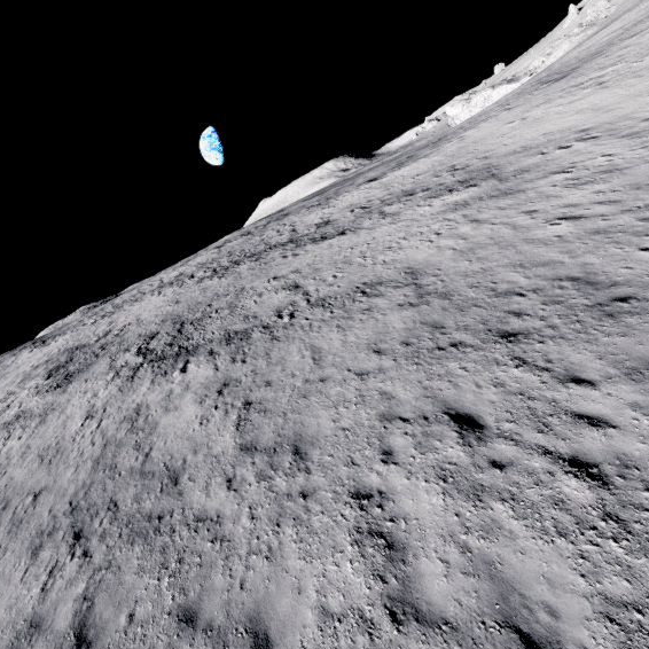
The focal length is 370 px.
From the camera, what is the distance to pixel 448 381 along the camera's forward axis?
9530mm

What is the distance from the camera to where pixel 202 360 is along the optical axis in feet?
56.6

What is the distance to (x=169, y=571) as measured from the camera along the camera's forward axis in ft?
25.7

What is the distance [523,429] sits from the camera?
24.8 ft

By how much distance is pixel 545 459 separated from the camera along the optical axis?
6855mm

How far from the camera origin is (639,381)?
24.4 ft

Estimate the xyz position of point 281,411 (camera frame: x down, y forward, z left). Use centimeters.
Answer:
(269, 1128, 134)

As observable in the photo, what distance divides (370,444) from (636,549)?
4862 millimetres

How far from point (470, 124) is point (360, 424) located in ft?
144

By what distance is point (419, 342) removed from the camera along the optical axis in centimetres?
1143

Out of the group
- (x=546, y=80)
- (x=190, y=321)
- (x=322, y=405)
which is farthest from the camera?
(x=546, y=80)

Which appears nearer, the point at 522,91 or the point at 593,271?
the point at 593,271

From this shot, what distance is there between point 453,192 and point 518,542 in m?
20.9

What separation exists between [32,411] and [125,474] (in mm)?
14944

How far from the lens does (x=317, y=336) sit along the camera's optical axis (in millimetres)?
14536

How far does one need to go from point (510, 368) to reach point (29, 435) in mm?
21929

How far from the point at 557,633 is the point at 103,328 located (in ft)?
147

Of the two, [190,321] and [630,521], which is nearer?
[630,521]

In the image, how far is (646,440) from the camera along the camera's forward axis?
646 cm

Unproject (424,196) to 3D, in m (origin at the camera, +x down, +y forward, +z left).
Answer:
(-8.50, 24.81, -6.67)

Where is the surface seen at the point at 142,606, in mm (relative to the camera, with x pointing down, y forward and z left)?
(5825, 7371, 3763)

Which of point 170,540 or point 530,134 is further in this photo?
point 530,134

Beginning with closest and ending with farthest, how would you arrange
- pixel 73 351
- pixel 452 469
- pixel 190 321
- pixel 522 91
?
pixel 452 469, pixel 190 321, pixel 73 351, pixel 522 91
